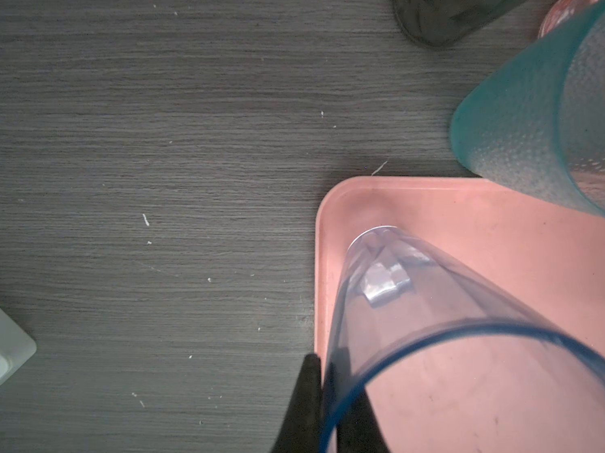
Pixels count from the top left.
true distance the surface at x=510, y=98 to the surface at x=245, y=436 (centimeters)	32
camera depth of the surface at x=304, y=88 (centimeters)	20
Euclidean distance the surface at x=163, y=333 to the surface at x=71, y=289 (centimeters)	9
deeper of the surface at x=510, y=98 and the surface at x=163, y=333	surface at x=163, y=333
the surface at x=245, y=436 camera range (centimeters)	27
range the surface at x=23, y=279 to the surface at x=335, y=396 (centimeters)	31
